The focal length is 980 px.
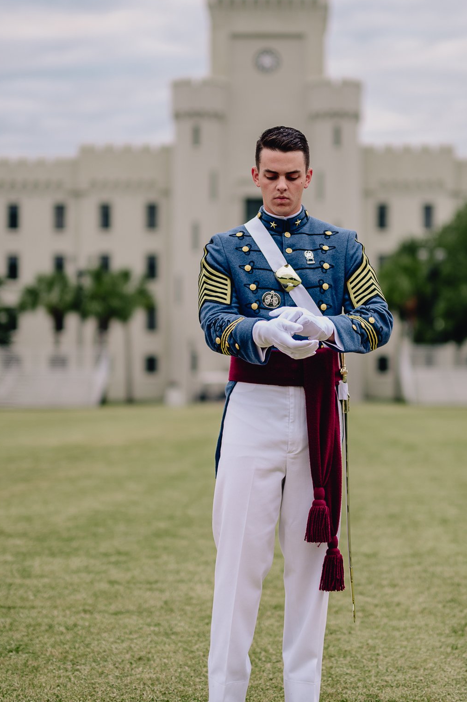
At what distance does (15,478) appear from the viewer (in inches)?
535

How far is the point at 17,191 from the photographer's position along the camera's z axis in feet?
191

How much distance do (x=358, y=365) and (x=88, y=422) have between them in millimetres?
24284

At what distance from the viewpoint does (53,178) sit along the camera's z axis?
58.0 meters

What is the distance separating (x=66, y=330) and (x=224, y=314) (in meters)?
53.2

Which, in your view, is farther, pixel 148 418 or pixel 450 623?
pixel 148 418

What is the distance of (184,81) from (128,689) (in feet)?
164

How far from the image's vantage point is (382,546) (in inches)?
331

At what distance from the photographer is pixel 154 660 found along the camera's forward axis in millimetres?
5134

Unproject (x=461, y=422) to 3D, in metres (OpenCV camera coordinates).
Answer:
(6.15, 1.92, 26.50)

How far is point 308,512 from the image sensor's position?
406cm

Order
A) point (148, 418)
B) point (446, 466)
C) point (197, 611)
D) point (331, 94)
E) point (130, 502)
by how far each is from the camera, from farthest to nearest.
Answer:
point (331, 94), point (148, 418), point (446, 466), point (130, 502), point (197, 611)

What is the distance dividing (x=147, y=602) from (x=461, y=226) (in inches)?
1625

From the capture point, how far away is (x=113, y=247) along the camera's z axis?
5743 cm

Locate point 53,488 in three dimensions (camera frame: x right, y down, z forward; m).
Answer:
(-2.24, 1.71, 12.54)

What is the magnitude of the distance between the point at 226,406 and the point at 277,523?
57 cm

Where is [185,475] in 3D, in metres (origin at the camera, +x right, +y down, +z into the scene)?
(-0.67, 1.73, 13.89)

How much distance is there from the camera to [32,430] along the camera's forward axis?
24042 millimetres

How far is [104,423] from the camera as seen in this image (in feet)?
91.6

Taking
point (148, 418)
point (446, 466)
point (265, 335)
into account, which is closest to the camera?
point (265, 335)

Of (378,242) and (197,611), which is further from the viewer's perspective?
(378,242)

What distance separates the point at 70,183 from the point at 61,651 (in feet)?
179

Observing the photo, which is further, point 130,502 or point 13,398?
point 13,398
